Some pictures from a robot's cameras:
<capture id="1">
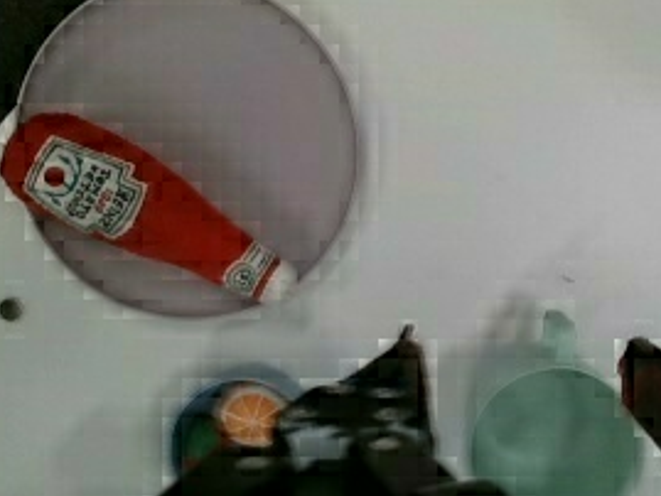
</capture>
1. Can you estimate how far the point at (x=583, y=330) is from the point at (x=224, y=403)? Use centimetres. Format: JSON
{"value_cm": 27.4}
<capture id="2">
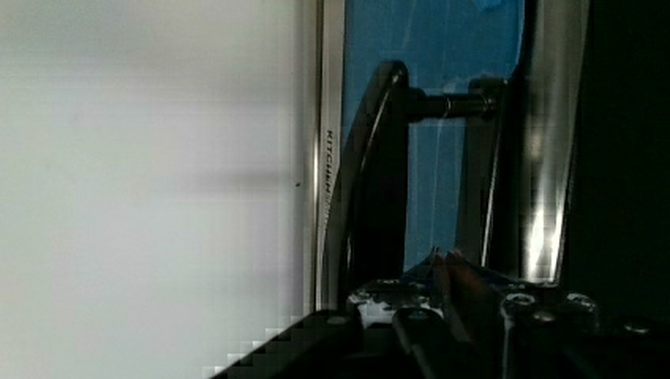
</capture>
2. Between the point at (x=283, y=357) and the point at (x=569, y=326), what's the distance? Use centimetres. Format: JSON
{"value_cm": 6.4}
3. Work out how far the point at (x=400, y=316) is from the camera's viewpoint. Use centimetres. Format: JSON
{"value_cm": 11.0}
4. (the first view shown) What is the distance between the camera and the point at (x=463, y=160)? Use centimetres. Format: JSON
{"value_cm": 56.9}
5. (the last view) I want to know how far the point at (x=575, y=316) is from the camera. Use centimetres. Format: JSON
{"value_cm": 11.5}
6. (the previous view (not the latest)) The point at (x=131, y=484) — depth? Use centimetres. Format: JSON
{"value_cm": 57.5}
